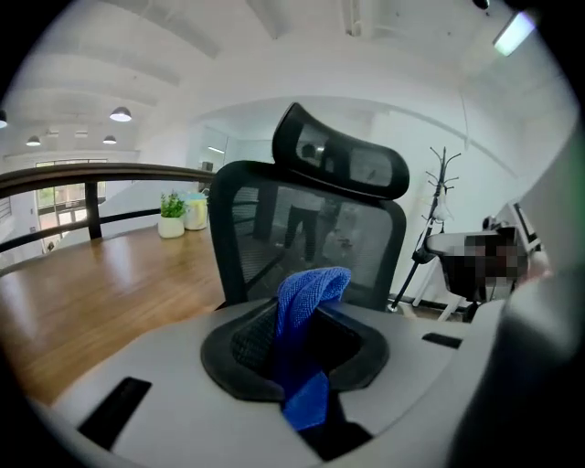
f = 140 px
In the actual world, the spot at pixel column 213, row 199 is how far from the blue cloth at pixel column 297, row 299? 7.6 in.
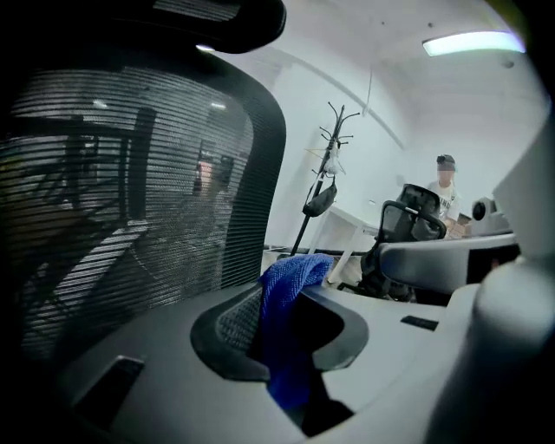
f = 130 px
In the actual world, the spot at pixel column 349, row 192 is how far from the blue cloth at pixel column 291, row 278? 71.1 in.
